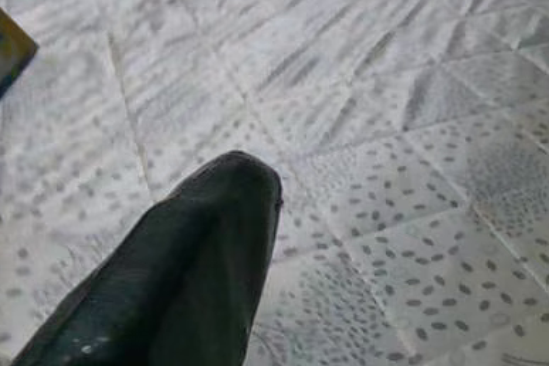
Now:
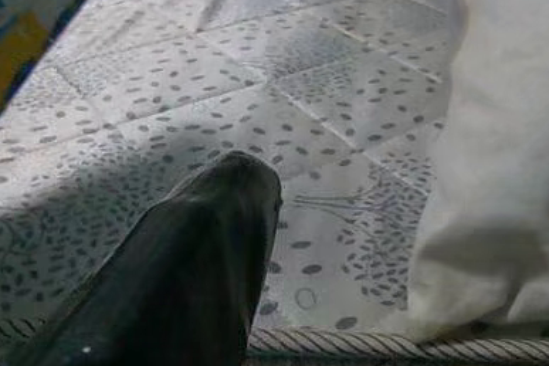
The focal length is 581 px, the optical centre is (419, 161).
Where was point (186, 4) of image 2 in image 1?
[391, 94]
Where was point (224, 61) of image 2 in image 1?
[430, 173]
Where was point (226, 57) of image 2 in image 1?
[431, 168]
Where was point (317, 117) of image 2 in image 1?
[518, 255]
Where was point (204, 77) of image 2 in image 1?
[414, 191]
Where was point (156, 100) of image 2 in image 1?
[375, 215]
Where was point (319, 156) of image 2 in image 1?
[522, 307]
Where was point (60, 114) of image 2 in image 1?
[297, 222]
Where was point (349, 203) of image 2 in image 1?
out of view
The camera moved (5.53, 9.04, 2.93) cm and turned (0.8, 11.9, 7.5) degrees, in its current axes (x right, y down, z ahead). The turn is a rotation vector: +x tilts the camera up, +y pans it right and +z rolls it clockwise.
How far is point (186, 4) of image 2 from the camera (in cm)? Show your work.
Match in image 1: (391, 94)
Lens distortion: small
Without the rotation = (391, 94) rotated by (-0.8, -11.9, -7.5) degrees = (259, 113)
Shift in y = 113 − 4 = 109 px
Pixels from centre = 113 − 161 = -48 px
Depth = (focal length × move down − pixels from centre × move ahead) / shift = (581 × 9.04 − (-48) × 2.93) / 109 = (5252.24 − (-140.64)) / 109 = 5392.88 / 109 = 49.5 cm
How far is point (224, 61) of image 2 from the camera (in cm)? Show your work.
Match in image 1: (430, 173)
Lens distortion: small
Without the rotation = (430, 173) rotated by (-0.8, -11.9, -7.5) degrees = (310, 188)
Shift in y = 188 − 61 = 127 px
Pixels from centre = 188 − 161 = 27 px
Depth = (focal length × move down − pixels from centre × move ahead) / shift = (581 × 9.04 − 27 × 2.93) / 127 = (5252.24 − 79.11) / 127 = 5173.13 / 127 = 40.7 cm
